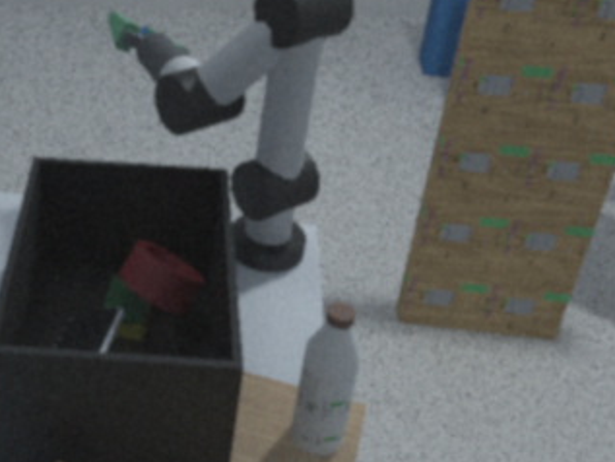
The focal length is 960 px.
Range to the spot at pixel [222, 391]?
3.2 feet.
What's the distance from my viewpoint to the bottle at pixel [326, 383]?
Around 3.5 feet.
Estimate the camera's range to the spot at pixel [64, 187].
Approximately 4.1 feet.
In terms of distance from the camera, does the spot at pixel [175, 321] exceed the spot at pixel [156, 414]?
Yes
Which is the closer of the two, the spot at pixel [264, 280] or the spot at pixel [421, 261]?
The spot at pixel [264, 280] sits closer.
